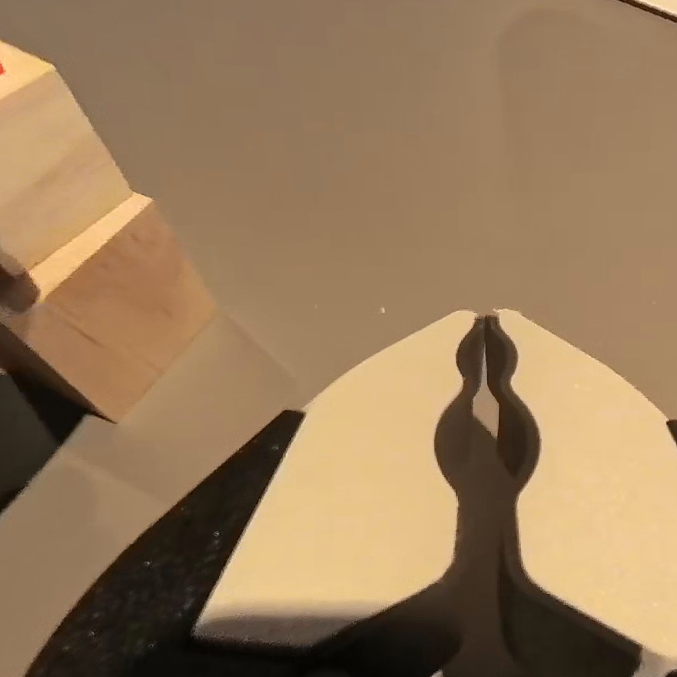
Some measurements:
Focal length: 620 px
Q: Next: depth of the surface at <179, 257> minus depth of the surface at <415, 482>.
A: 12.9 centimetres
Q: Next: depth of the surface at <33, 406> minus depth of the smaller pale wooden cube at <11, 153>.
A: 5.8 centimetres
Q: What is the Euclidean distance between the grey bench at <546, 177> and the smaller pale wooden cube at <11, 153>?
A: 17.5 centimetres
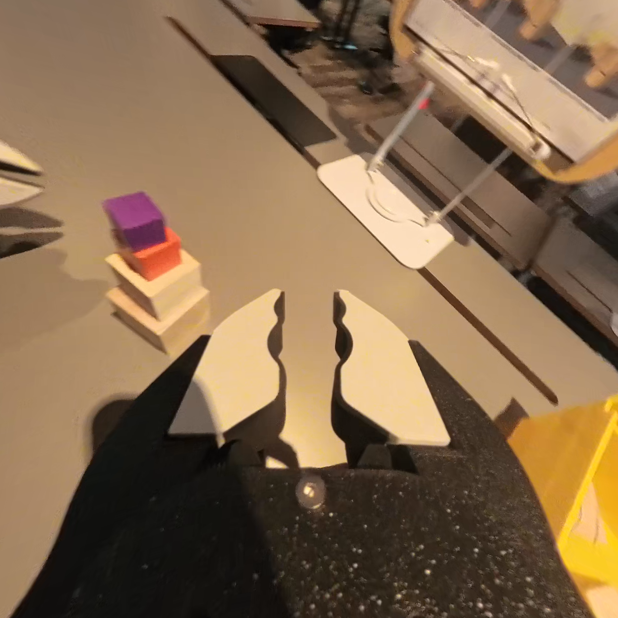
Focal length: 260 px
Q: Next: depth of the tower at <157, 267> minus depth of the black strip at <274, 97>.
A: -31.7 centimetres
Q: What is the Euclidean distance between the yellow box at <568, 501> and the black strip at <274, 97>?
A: 64.7 centimetres
